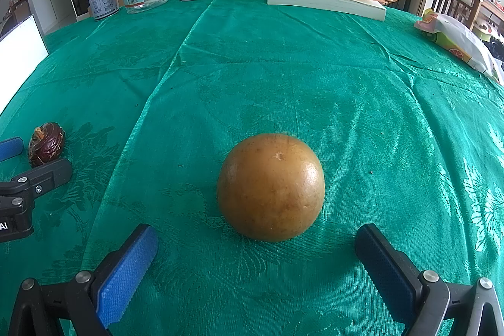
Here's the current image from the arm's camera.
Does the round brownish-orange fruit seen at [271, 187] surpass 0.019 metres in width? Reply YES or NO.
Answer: YES
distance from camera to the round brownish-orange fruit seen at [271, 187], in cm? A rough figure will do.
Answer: 9 centimetres from the camera.
